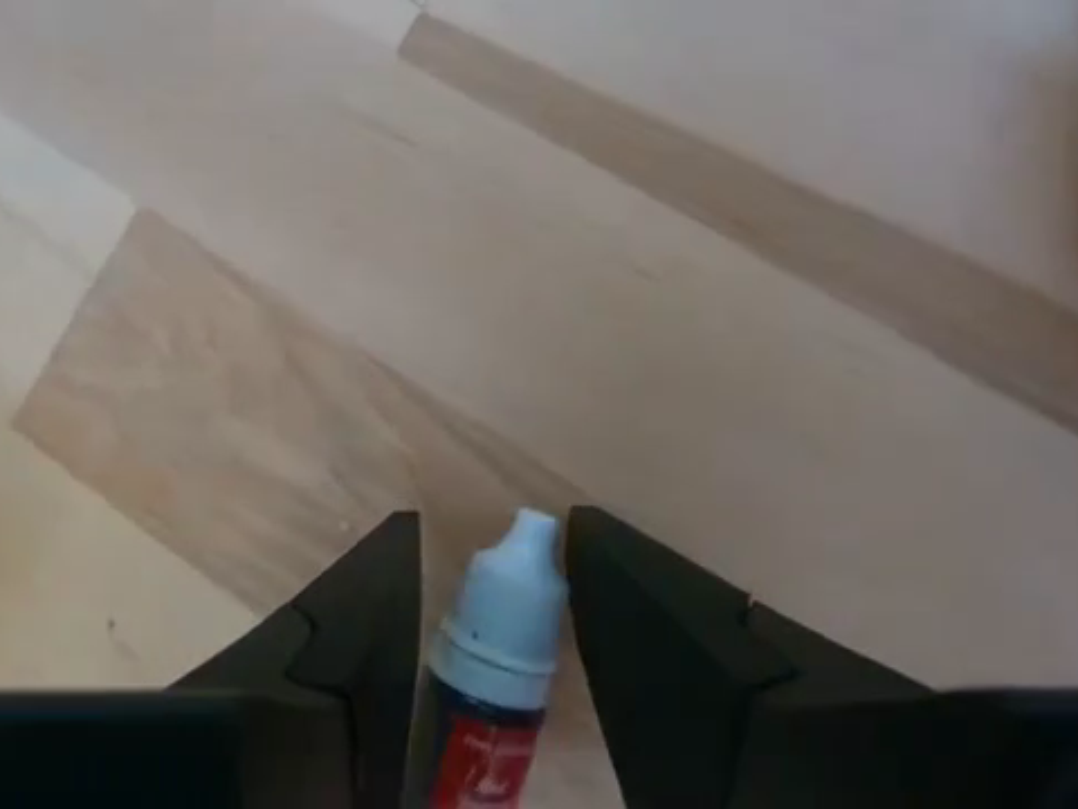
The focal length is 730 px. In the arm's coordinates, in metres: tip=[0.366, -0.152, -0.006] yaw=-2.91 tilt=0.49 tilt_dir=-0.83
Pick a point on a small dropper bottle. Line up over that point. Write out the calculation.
Small dropper bottle: pixel (501, 641)
Going straight down, the gripper lands at: (500, 538)
Offset right in the image ≈ 0.002 m
Offset up in the image ≈ -0.013 m
Image right, in the arm's axes = (cos(yaw), sin(yaw)) = (cos(-2.91), sin(-2.91)) = (-0.973, -0.230)
Image up, in the arm's axes = (-sin(yaw), cos(yaw)) = (0.230, -0.973)
Move = offset right · image right + offset up · image up = 0.002 · (-0.973, -0.230) + (-0.013) · (0.230, -0.973) = (-0.005, 0.012) m
New position = tip + move = (0.366, -0.152) + (-0.005, 0.012) = (0.361, -0.140) m
Distance to move = √((-0.005)² + 0.012²) = 0.013 m
Lined up before the move (within 0.02 m)? 0.013 < 0.02, so yes
